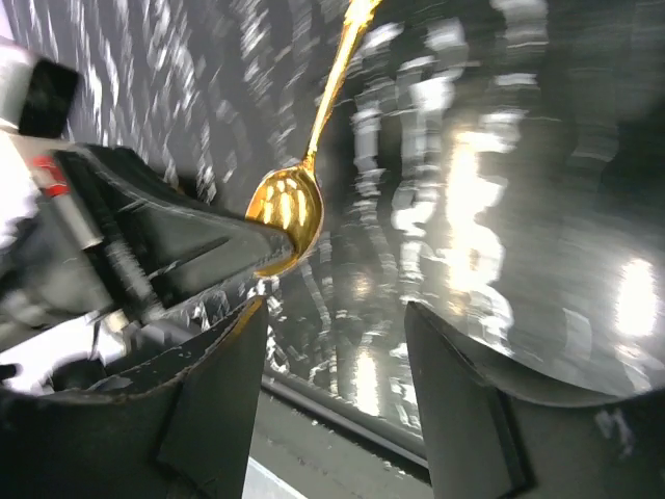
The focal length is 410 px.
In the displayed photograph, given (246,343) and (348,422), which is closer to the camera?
(246,343)

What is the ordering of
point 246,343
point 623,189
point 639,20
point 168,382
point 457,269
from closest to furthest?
point 168,382
point 246,343
point 639,20
point 623,189
point 457,269

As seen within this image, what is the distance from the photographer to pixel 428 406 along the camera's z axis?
0.109 meters

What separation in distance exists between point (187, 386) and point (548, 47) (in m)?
0.210

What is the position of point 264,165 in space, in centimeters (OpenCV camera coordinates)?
(-6.0, -7.3, 33.7)

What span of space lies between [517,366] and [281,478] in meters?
0.482

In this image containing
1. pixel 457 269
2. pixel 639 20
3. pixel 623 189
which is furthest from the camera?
pixel 457 269

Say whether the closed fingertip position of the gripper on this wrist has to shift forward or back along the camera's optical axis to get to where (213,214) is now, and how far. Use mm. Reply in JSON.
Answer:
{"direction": "forward", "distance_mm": 73}

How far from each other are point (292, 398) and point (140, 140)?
0.329m

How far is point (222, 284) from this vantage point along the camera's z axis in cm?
22.8

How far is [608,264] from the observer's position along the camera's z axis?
201mm

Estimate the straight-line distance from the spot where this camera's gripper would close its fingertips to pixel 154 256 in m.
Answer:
0.120

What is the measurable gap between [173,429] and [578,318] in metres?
0.218

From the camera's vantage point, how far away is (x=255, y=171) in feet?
1.138

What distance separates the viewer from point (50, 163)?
19.9 cm

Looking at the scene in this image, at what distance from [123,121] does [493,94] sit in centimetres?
42.2

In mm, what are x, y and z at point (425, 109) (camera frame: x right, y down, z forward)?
(52, -84, 235)

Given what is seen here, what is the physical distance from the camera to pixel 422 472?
0.335 m

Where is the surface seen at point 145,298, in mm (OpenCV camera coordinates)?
(-98, 23, 208)

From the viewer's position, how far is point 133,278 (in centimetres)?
20.7

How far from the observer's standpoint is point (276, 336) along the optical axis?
40.3 centimetres

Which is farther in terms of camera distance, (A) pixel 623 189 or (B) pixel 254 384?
(A) pixel 623 189

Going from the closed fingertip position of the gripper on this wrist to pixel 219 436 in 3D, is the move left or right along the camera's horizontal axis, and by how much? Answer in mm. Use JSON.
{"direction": "left", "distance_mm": 25}

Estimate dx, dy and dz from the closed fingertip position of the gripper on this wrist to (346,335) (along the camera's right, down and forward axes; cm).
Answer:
(1.0, 4.8, 18.9)

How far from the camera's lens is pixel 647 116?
17.4 cm

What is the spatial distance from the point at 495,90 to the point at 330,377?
0.268 m

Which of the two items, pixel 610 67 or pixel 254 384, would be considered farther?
pixel 610 67
